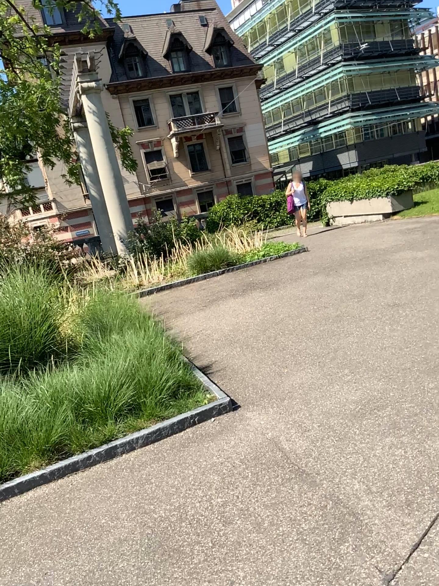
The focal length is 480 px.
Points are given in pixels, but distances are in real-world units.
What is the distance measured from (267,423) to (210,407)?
46 centimetres

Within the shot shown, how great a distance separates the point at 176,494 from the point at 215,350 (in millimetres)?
2044

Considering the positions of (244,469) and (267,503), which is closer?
(267,503)

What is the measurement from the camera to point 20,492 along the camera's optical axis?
2.86m

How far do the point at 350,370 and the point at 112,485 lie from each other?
70.9 inches

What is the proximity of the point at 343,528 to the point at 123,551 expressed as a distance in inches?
38.3

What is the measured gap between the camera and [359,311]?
480 cm

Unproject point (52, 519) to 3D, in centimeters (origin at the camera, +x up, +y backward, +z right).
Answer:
(-122, -254, -87)

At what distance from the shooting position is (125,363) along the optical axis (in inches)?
136

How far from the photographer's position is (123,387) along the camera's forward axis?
339 cm

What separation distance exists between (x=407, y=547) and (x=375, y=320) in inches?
111

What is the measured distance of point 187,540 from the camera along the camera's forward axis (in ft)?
7.01

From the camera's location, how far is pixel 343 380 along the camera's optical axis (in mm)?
3367

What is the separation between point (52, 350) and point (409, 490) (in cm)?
325

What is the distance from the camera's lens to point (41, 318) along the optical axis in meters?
4.61

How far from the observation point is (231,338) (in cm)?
472

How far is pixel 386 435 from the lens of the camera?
255 cm

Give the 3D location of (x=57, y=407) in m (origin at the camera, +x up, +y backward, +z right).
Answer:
(-0.81, -3.23, -1.08)

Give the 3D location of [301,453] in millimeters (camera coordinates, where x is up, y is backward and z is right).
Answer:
(-891, -2588, 447)
